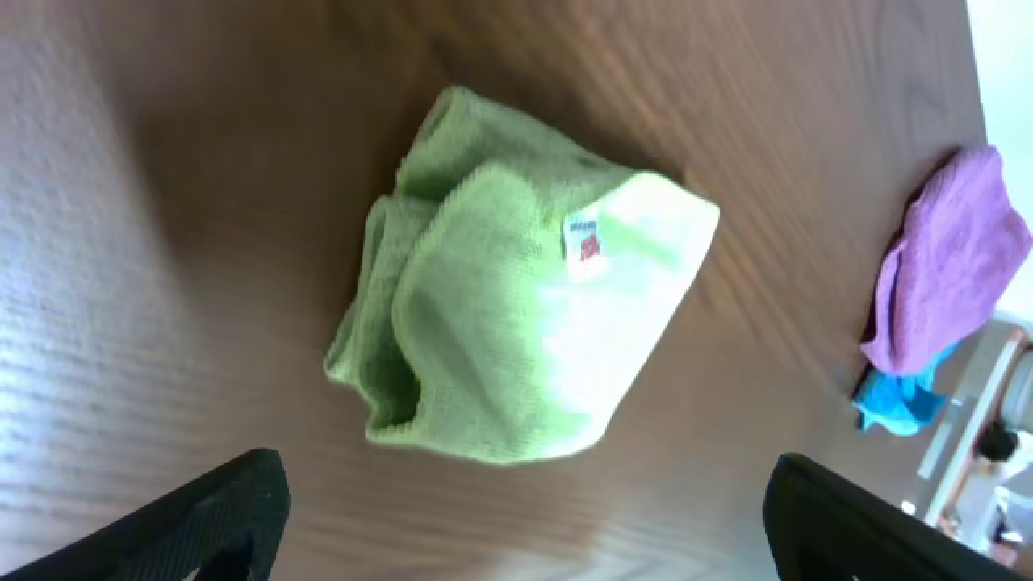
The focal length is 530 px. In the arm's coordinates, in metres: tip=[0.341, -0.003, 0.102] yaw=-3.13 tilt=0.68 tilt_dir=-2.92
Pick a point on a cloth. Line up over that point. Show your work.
Cloth: pixel (496, 339)
Where the gripper would land: (313, 305)
Error right in the picture ~ 0.053 m
Error up in the picture ~ -0.015 m
Picture right, in the arm's axes = (cos(yaw), sin(yaw)) = (cos(-3.13), sin(-3.13)) = (-1.000, -0.012)
Picture up, in the arm's axes = (-sin(yaw), cos(yaw)) = (0.012, -1.000)
Move = error right * picture right + error up * picture up = 0.053 * (-1.000, -0.012) + (-0.015) * (0.012, -1.000) = (-0.053, 0.014) m
Goal = tip + move = (0.341, -0.003) + (-0.053, 0.014) = (0.288, 0.011) m
Distance to move = sqrt((-0.053)**2 + 0.014**2) = 0.055 m
Lined up already (within 0.02 m)? 0.055 >= 0.02, so no
